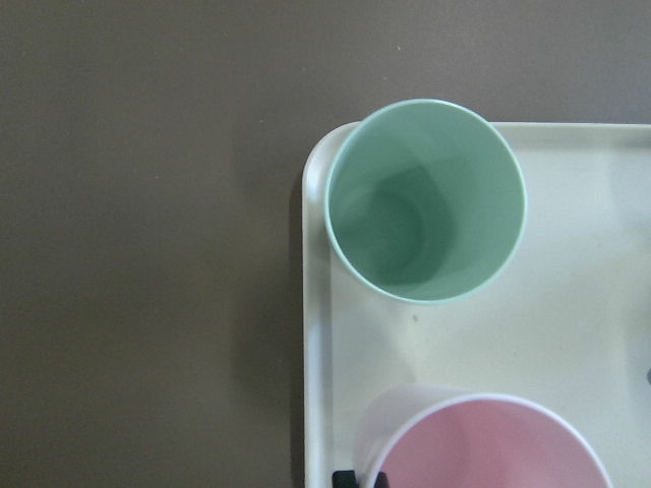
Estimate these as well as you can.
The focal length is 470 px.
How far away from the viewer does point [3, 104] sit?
That's 24.8 cm.

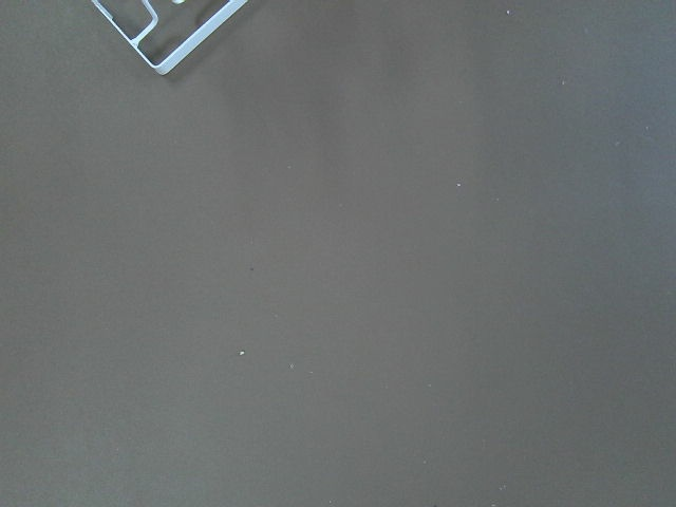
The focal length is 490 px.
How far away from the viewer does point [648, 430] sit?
That's 36.6 cm.

